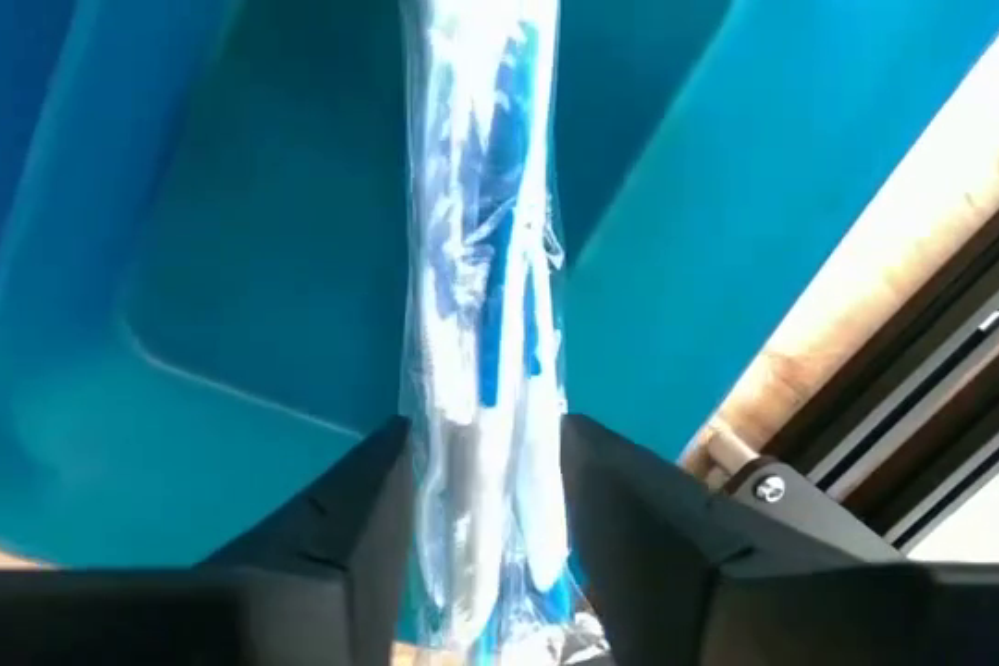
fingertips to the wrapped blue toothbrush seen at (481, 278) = 31 millimetres
